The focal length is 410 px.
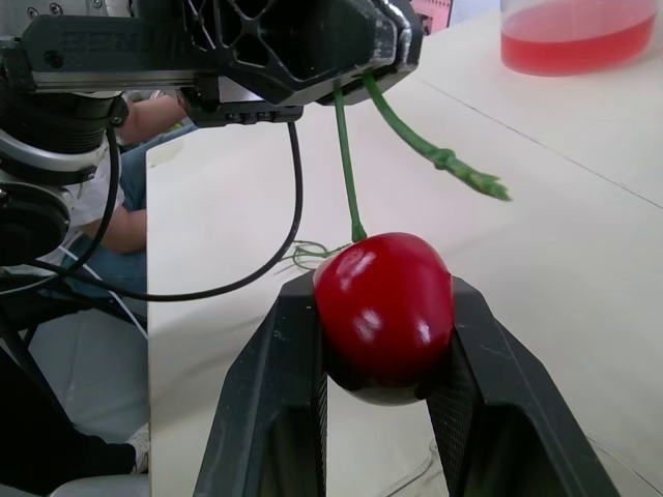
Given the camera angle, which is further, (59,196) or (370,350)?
(59,196)

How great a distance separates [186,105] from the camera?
12.4 cm

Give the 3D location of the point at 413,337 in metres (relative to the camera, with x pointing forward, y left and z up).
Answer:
(0.064, -0.013, -0.014)

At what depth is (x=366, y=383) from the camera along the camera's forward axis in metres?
0.068

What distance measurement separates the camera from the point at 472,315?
0.228ft

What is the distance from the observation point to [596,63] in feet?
1.463

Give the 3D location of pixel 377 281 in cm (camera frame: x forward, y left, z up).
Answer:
(6.7, -0.7, -0.5)

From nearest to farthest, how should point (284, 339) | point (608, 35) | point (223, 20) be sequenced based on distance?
1. point (284, 339)
2. point (223, 20)
3. point (608, 35)

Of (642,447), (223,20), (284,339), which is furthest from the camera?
(642,447)

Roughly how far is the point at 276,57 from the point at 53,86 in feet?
0.218

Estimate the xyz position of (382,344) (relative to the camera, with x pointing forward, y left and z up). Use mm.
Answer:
(64, -8, -15)

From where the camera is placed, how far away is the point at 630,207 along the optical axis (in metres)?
0.296

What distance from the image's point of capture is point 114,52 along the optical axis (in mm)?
103

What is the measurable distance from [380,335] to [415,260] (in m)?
0.014

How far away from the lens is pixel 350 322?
6.6 cm

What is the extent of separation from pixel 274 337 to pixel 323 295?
0.038 ft

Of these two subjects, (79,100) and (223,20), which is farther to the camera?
(79,100)

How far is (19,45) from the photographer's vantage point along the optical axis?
97 mm

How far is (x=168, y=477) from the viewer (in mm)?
247

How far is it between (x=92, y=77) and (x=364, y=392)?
0.103 metres

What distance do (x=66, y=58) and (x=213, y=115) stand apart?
39 mm
